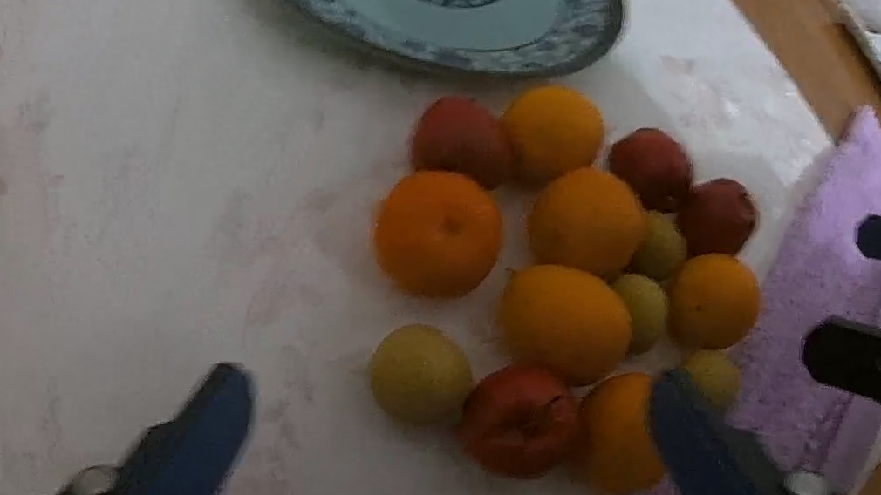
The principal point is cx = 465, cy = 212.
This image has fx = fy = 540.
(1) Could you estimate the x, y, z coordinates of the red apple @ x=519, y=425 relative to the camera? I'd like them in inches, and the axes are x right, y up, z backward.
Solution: (0.7, -2.0, -4.9)
